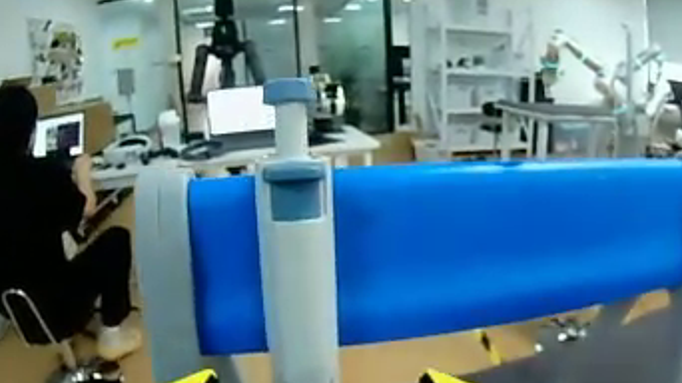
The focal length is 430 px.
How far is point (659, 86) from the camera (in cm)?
218.6
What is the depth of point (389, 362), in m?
1.552
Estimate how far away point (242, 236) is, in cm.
15.4
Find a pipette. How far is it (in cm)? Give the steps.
Location: (300, 298)
Opposite edges: (265, 330), (337, 327)
Size in pixels = √((337 - 265)² + (330 - 327)²) = 72 px
Real size ≈ 2.3 cm
Depth = focal length × real size / size in pixels = 430 × 2.3 / 72 = 13.7 cm
